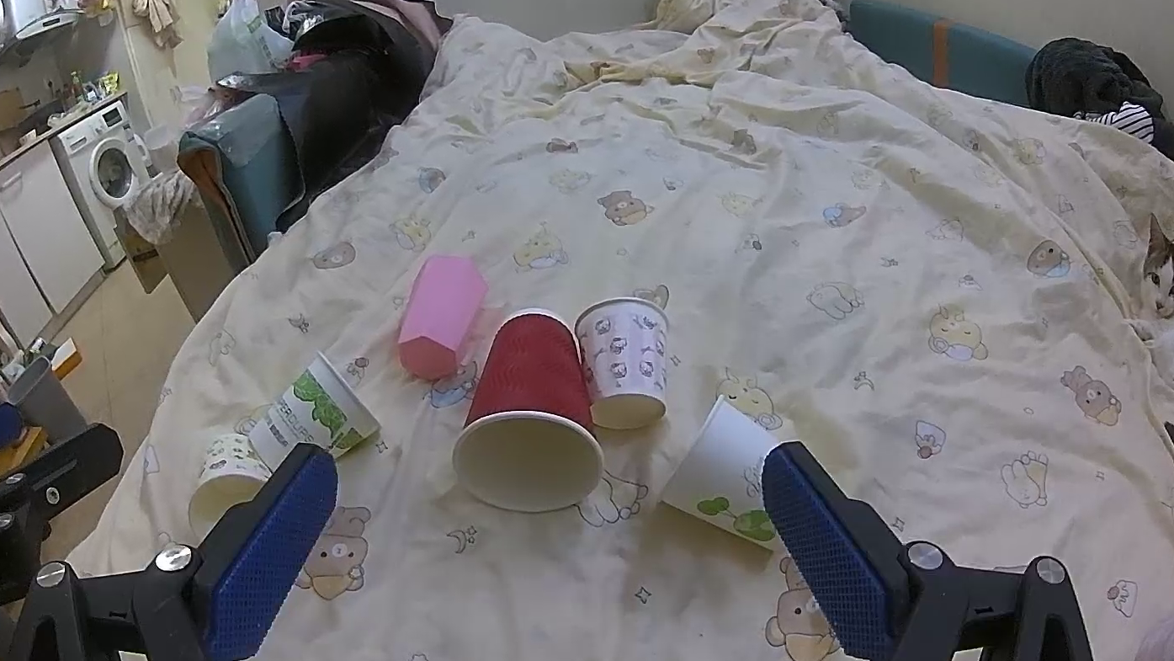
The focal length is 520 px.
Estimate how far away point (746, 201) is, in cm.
53.9
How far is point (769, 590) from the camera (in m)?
0.232
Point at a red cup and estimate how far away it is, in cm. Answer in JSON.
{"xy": [525, 453], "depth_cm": 28.2}
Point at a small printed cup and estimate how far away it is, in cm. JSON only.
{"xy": [623, 335], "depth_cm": 33.9}
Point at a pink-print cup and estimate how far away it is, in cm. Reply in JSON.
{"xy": [445, 293], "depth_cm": 41.9}
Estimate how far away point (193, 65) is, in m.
2.479
